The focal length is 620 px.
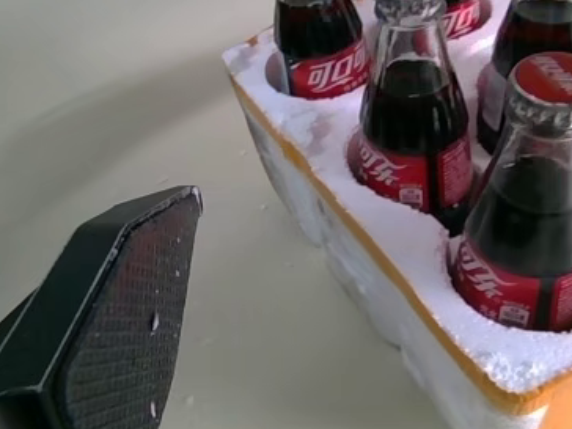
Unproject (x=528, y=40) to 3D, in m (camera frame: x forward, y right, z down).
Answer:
(0.266, 0.108, -0.078)

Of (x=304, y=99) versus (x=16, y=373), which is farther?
(x=304, y=99)

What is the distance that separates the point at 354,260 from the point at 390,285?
1.43 inches

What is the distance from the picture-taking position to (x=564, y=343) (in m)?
0.205

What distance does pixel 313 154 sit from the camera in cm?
28.7

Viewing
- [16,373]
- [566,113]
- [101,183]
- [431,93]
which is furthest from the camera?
[101,183]

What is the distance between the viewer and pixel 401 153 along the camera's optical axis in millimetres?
258

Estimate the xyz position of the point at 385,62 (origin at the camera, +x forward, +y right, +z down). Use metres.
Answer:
(0.242, 0.040, -0.061)

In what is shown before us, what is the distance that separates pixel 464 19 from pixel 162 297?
307 millimetres

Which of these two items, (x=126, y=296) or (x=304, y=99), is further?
(x=304, y=99)

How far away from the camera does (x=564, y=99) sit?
0.558 ft

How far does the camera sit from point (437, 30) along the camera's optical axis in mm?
231

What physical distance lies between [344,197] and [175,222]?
0.604ft

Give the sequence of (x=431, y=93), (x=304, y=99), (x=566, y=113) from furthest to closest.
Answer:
(x=304, y=99) → (x=431, y=93) → (x=566, y=113)

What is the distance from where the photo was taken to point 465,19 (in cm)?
34.0

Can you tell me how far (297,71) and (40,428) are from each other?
10.91 inches

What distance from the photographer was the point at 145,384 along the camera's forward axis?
0.250 feet

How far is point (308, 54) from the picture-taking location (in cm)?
30.9

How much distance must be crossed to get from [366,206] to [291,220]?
0.129 meters

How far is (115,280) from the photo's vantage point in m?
0.069

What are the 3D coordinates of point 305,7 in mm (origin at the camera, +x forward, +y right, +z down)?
(298, 10, -102)

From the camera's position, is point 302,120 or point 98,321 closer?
point 98,321

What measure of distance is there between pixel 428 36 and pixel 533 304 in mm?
106
